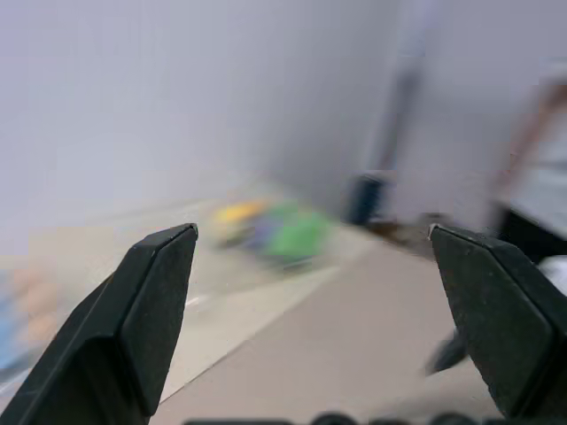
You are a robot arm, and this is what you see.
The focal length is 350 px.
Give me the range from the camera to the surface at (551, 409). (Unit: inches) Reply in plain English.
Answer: The surface at (551, 409) appears at a camera distance of 2.4 inches.
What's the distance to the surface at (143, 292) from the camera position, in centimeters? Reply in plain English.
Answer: The depth of the surface at (143, 292) is 6.6 centimeters.
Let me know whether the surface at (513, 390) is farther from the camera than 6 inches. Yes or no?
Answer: no
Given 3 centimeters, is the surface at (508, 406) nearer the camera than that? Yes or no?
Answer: no
